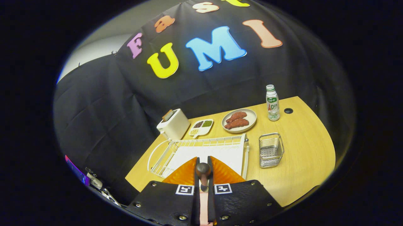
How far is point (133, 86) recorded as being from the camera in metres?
0.878

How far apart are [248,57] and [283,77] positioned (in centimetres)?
29.0

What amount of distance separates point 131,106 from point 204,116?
0.813 meters

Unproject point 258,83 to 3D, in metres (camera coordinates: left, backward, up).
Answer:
(-0.361, -0.589, 0.260)

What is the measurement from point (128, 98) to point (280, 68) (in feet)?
4.627

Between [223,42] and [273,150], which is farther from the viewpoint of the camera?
[223,42]

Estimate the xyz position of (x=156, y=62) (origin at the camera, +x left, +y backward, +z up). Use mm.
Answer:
(418, -698, 536)

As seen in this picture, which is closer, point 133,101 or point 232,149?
point 232,149

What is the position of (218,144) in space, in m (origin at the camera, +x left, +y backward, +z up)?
(-0.063, -0.449, -0.141)

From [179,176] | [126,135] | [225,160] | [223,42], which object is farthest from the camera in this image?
[126,135]

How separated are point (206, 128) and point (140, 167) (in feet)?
1.840

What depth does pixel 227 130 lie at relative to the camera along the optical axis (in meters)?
0.507

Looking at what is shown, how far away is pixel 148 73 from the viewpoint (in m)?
0.767

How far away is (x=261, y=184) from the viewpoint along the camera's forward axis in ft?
0.687

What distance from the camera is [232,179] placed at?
8.1cm

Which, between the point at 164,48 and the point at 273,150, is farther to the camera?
the point at 164,48

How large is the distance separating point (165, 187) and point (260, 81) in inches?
29.09

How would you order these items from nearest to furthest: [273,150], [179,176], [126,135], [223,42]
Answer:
[179,176] < [273,150] < [223,42] < [126,135]

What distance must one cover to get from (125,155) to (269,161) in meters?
1.162

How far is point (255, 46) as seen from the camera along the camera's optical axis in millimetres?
447

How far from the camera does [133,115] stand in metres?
0.931

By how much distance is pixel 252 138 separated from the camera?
0.406m

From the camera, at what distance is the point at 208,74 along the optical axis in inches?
26.44
